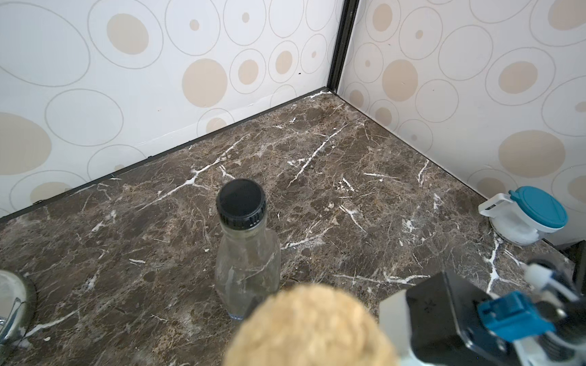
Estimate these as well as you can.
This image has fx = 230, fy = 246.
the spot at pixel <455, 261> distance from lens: 0.415 m
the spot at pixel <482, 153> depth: 0.543 m
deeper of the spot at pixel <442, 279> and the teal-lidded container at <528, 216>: The teal-lidded container at <528, 216>
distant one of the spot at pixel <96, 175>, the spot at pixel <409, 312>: The spot at pixel <96, 175>
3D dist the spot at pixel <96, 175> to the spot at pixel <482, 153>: 0.870 m
